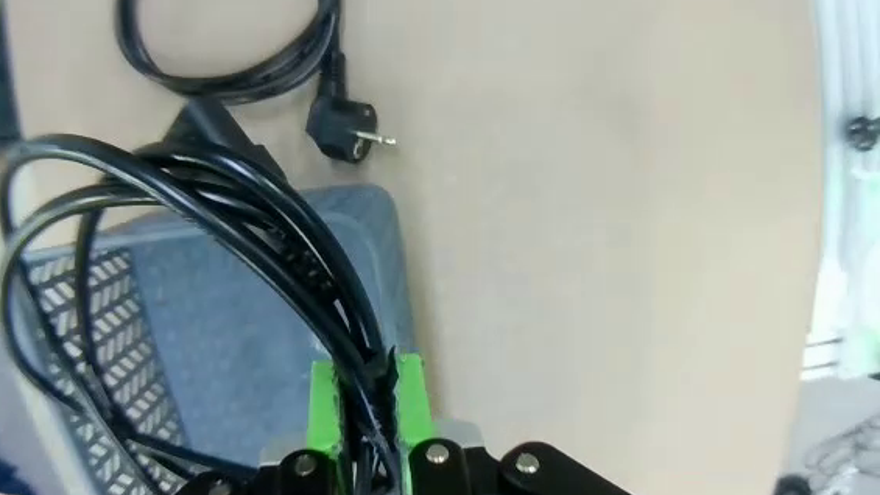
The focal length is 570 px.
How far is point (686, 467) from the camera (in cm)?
39.7
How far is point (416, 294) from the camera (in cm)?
38.1
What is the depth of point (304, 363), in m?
0.407
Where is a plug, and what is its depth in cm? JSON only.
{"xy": [341, 123], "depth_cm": 32.3}
